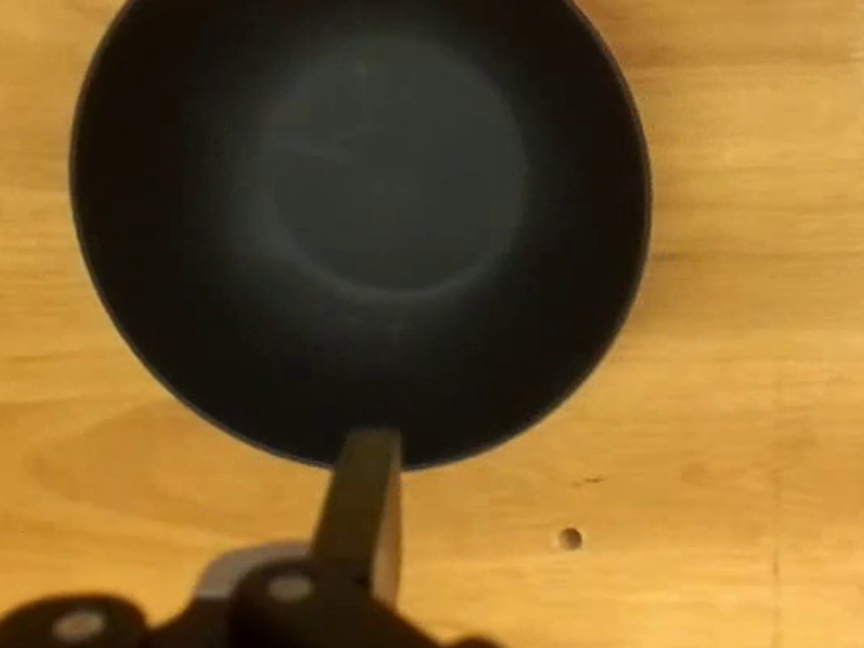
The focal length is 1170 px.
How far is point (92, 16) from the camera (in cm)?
41.4
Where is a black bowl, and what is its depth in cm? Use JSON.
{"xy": [365, 184], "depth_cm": 42.1}
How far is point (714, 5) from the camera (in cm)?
39.5
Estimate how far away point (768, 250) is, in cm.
42.2
